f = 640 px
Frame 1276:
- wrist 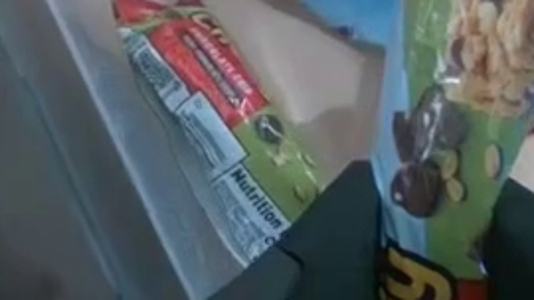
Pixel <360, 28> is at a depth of 17.1 cm.
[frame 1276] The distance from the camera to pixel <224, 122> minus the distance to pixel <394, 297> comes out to 8.0 cm.
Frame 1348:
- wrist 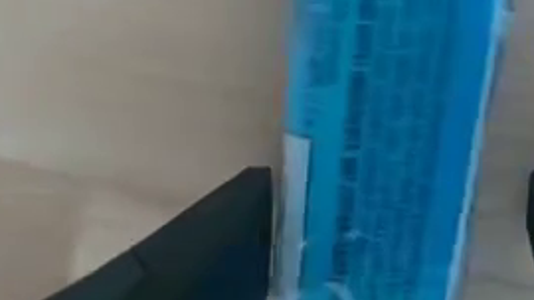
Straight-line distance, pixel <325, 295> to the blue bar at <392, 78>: 3.5 cm.
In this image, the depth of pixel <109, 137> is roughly 11.8 cm.
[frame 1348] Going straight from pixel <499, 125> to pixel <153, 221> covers 6.5 cm.
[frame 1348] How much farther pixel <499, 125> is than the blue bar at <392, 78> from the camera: 2.2 cm.
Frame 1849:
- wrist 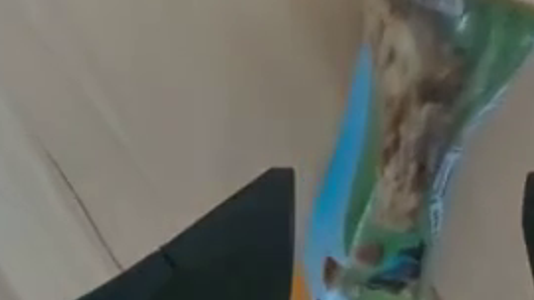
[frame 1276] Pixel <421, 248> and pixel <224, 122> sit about 9.1 cm from each other.
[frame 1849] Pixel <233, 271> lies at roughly 6.9 cm from the camera.
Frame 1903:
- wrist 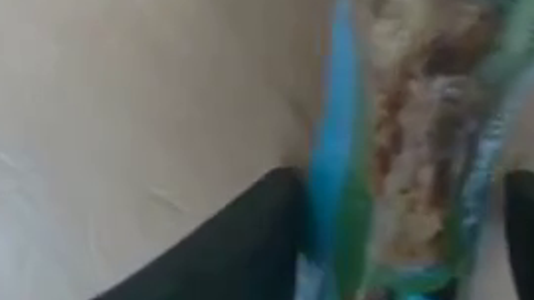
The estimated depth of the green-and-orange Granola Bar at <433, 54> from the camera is 7.9 cm.
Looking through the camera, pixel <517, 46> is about 7.7 cm away.
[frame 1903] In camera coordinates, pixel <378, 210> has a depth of 9.0 cm.
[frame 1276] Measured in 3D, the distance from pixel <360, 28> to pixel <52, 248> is 10.8 cm.
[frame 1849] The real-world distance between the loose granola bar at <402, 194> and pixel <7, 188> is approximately 9.6 cm.
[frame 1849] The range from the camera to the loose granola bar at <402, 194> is 14.0 cm.
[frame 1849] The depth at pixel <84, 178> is 16.2 cm.
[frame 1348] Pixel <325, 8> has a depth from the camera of 8.3 cm.
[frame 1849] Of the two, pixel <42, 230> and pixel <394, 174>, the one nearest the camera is pixel <394, 174>.
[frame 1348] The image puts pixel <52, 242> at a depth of 12.6 cm.
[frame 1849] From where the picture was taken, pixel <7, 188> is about 16.5 cm away.
